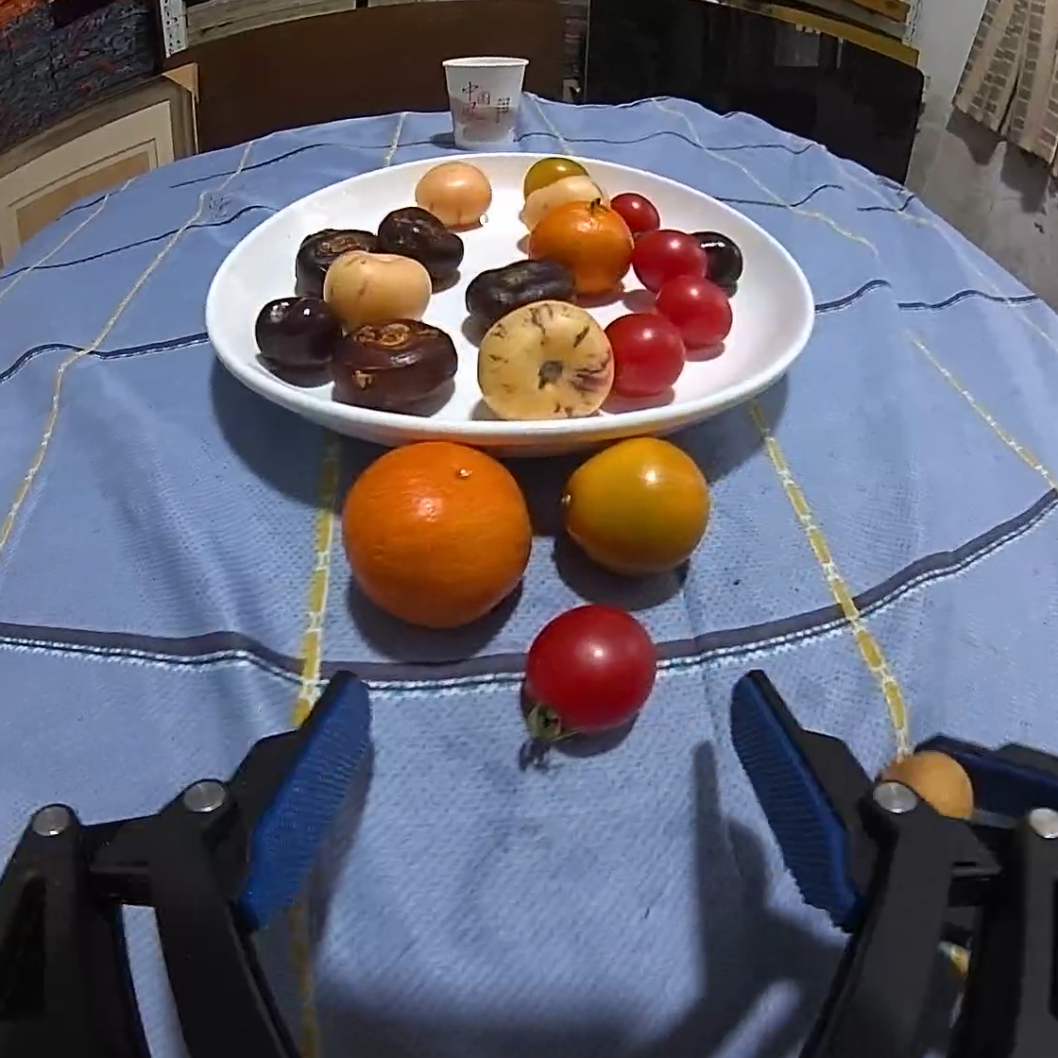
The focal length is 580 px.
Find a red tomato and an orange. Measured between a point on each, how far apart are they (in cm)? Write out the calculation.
Red tomato: pixel (590, 666), depth ≈ 12.3 cm
Orange: pixel (433, 520), depth ≈ 12.8 cm
Difference in the image plane ≈ 4.7 cm
Depth difference = 12.8 - 12.3 = 0.5 cm
Straight-line distance = √(difference in the image plane² + depth difference²) = √(4.7² + 0.5²) = 4.7 cm
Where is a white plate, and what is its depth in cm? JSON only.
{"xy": [774, 299], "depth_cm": 22.6}
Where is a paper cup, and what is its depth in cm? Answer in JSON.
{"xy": [486, 86], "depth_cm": 37.3}
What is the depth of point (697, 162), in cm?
43.1
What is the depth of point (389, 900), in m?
0.11
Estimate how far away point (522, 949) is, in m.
0.10
